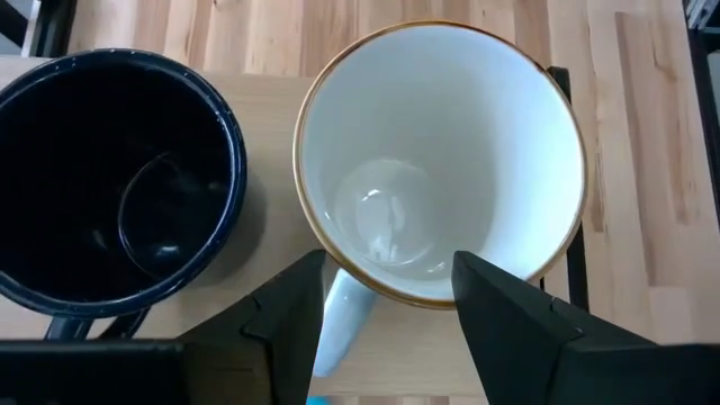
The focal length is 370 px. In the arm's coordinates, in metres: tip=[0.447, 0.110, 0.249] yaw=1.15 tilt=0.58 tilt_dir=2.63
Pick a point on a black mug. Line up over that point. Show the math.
Black mug: pixel (124, 170)
Going straight down, the gripper lands at: (358, 283)
Gap right in the image ≈ -0.141 m
Gap up in the image ≈ 0.060 m
Image right, in the arm's axes = (cos(yaw), sin(yaw)) = (cos(1.15), sin(1.15)) = (0.408, 0.913)
Image up, in the arm's axes = (-sin(yaw), cos(yaw)) = (-0.913, 0.408)
Move = gap right × image right + gap up × image up = -0.141 × (0.408, 0.913) + 0.060 × (-0.913, 0.408) = (-0.112, -0.104) m
Goal = tip + move = (0.447, 0.110) + (-0.112, -0.104) = (0.335, 0.006) m
Length of the move = √((-0.112)² + (-0.104)²) = 0.153 m
Already lined up (within 0.02 m)? 0.153 ≥ 0.02, so no
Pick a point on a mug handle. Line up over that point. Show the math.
Mug handle: pixel (69, 327)
Going straight down, the gripper lands at: (358, 283)
Gap right in the image ≈ -0.125 m
Gap up in the image ≈ -0.021 m
Image right, in the arm's axes = (cos(yaw), sin(yaw)) = (cos(1.15), sin(1.15)) = (0.408, 0.913)
Image up, in the arm's axes = (-sin(yaw), cos(yaw)) = (-0.913, 0.408)
Move = gap right × image right + gap up × image up = -0.125 × (0.408, 0.913) + (-0.021) × (-0.913, 0.408) = (-0.032, -0.123) m
Goal = tip + move = (0.447, 0.110) + (-0.032, -0.123) = (0.415, -0.013) m
Length of the move = √((-0.032)² + (-0.123)²) = 0.127 m
Already lined up (within 0.02 m)? 0.127 ≥ 0.02, so no
